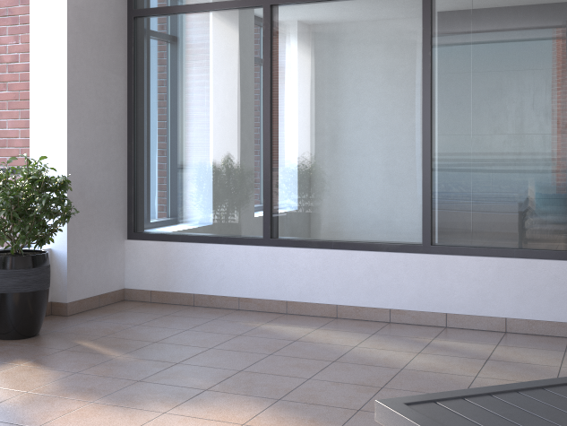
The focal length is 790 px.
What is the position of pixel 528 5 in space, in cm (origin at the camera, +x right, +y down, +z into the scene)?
(165, -139, 530)

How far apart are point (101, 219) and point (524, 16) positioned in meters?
3.49

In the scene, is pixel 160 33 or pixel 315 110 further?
pixel 160 33

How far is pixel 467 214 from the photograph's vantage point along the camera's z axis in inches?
218

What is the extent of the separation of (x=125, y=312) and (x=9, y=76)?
202 centimetres

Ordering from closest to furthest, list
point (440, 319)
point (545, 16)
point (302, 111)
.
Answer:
point (545, 16) → point (440, 319) → point (302, 111)

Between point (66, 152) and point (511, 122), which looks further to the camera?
point (66, 152)

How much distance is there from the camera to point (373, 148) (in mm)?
5776

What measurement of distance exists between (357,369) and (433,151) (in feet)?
6.03

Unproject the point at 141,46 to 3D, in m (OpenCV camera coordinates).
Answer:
(-1.17, -1.38, 6.49)

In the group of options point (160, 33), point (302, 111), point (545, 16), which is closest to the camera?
point (545, 16)

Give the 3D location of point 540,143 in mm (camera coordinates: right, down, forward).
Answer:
(1719, -463, 5327)

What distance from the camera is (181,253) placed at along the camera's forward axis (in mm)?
6385

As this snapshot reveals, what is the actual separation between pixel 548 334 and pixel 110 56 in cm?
387

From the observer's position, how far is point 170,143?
21.1ft

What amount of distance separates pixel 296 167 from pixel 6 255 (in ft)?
7.12

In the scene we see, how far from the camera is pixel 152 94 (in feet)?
21.2

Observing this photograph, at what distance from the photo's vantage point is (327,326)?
5597 mm

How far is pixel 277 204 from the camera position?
6101 millimetres

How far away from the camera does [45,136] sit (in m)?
5.92

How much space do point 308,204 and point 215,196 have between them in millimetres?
792

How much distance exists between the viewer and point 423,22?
5.55m

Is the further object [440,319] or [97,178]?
[97,178]
